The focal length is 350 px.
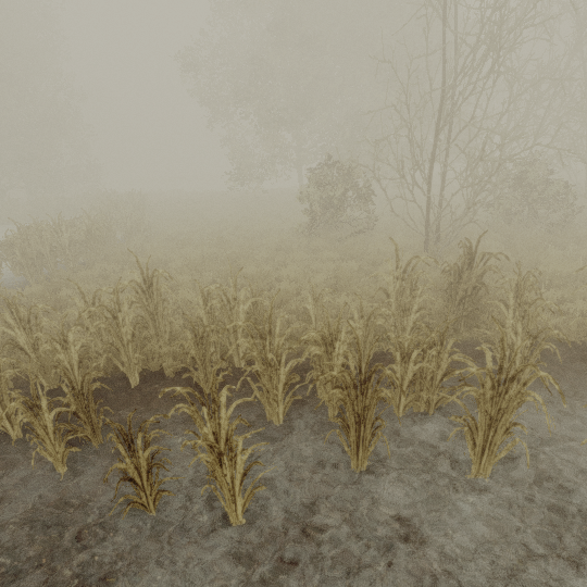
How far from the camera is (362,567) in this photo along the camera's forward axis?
314 cm

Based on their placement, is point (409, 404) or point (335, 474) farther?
point (409, 404)

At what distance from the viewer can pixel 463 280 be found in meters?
6.40

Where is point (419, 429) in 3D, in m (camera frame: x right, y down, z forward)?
(1.66, 1.82, 4.67)

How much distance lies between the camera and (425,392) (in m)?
4.52

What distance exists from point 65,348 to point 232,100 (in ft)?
84.7

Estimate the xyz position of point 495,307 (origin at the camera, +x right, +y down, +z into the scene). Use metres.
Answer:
(3.71, 0.26, 6.62)

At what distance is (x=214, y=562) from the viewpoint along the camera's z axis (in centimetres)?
318

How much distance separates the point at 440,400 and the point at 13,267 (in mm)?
13980

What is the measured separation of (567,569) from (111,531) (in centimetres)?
432

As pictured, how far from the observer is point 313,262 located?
35.6 feet

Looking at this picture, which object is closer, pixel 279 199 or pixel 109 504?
pixel 109 504

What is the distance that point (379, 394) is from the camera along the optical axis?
3.49 m

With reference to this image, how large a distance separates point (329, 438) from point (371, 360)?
1981 mm

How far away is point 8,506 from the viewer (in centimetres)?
373

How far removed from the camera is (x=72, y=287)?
9150 millimetres

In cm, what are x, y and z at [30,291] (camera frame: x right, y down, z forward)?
(-691, -4, 880)

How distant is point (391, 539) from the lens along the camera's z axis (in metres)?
3.37

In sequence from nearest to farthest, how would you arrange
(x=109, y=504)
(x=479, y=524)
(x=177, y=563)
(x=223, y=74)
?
(x=177, y=563) < (x=479, y=524) < (x=109, y=504) < (x=223, y=74)

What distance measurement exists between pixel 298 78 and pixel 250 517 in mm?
23390

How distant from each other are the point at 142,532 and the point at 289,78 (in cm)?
2352

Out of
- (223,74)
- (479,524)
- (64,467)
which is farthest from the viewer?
(223,74)

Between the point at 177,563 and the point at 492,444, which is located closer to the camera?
the point at 177,563
